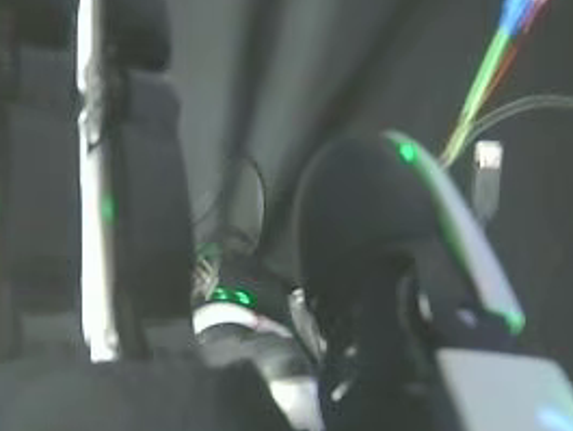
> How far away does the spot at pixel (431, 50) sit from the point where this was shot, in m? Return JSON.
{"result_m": 0.811}
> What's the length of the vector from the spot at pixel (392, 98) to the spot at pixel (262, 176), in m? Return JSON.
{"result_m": 0.168}
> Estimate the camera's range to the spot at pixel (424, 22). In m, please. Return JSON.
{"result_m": 0.798}
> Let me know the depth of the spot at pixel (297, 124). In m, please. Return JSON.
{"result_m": 0.819}
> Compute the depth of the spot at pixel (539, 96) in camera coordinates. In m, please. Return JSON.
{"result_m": 0.859}
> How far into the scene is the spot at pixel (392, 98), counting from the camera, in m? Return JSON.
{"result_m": 0.824}
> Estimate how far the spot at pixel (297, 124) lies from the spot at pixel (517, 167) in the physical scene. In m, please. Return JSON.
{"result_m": 0.273}
